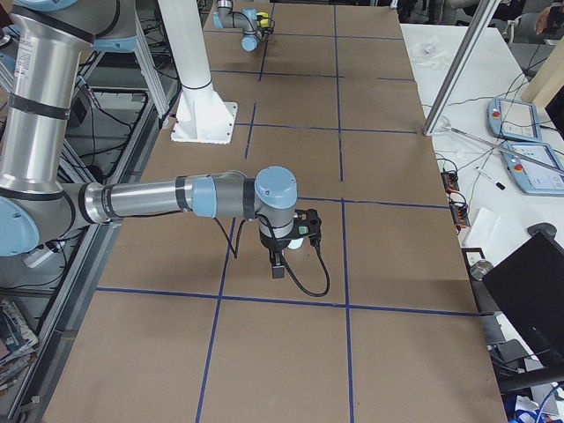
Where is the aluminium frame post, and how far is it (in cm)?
(484, 15), 101.6 cm
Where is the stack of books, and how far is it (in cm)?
(18, 341), 152.5 cm
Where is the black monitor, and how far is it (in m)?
(530, 285), 0.822 m
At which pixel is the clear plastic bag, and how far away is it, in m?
(427, 54), 1.962 m
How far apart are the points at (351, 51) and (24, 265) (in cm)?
223.9
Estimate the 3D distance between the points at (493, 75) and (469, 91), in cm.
24.7
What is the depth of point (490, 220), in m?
1.295
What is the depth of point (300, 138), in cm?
144.1
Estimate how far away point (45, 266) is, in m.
1.866
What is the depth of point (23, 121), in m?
0.548
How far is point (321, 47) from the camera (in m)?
1.876
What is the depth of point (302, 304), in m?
1.010
